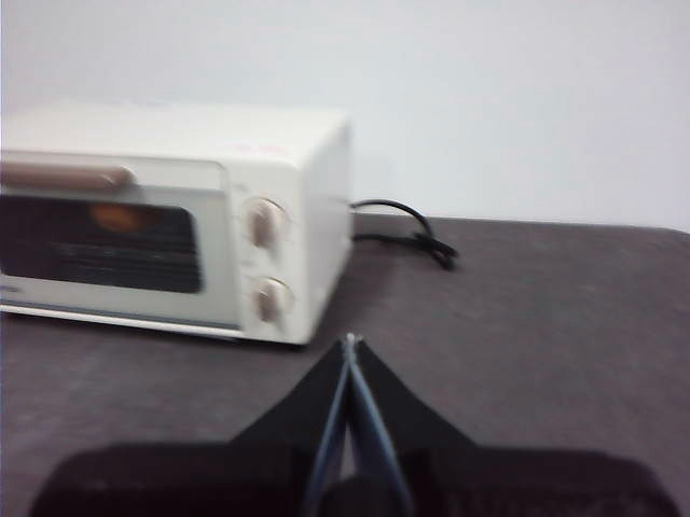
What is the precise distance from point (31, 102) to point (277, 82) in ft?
1.327

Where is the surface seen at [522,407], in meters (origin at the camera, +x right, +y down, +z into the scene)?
(0.146, 0.131, 0.422)

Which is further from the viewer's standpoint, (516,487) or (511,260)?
(511,260)

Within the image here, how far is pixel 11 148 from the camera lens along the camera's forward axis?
403mm

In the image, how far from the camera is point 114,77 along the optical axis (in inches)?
29.47

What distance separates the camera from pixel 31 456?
372 millimetres

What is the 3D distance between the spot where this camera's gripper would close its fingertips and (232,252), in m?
0.307

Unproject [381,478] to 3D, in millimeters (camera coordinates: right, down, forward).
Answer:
(5, 40, 88)

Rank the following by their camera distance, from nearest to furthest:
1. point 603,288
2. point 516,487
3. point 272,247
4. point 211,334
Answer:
point 516,487 → point 272,247 → point 211,334 → point 603,288

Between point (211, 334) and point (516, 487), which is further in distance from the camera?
point (211, 334)

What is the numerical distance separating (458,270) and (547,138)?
0.257 m

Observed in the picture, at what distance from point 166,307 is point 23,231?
0.502ft

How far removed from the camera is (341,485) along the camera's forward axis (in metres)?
0.107

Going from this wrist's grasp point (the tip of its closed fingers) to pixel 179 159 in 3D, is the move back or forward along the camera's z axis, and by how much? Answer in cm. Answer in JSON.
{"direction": "forward", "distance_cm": 25.2}

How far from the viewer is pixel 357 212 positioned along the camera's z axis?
2.708ft

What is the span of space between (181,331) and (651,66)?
685 mm

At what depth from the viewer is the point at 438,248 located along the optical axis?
0.640m

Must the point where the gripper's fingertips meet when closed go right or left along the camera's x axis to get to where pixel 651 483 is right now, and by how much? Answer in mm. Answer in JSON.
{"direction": "right", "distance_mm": 34}

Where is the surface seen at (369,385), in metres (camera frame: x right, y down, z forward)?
(0.003, 0.027, 0.102)

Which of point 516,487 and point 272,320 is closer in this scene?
point 516,487

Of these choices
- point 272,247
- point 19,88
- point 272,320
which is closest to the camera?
point 272,247

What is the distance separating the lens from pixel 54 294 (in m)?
0.482

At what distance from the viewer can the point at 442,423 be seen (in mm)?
89

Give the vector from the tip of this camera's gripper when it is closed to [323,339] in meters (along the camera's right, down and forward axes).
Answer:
(-0.031, 0.061, 0.372)

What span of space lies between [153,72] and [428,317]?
0.555 meters

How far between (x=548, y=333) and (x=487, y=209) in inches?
12.33

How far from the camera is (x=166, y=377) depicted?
0.453 meters
